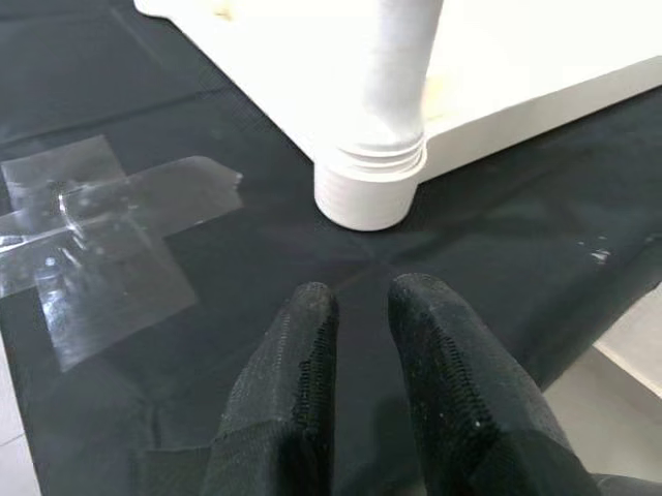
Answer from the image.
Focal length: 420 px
Estimate the depth separation of the spot at pixel (159, 240) relative to the spot at pixel (511, 373).
A) 135 millimeters
B) 87 millimeters
A) 135 millimeters
Is the distance from the camera to the spot at pixel (9, 280) greater than the distance to the spot at pixel (254, 107)?
A) Yes
B) No
B) No
Depth estimate for the spot at pixel (49, 282), please.
A) 176 millimeters
B) 337 millimeters
A) 176 millimeters
What's the depth of the spot at pixel (427, 460) in this frame?
A) 72 millimeters
B) 37 millimeters
C) 19 millimeters
A) 72 millimeters
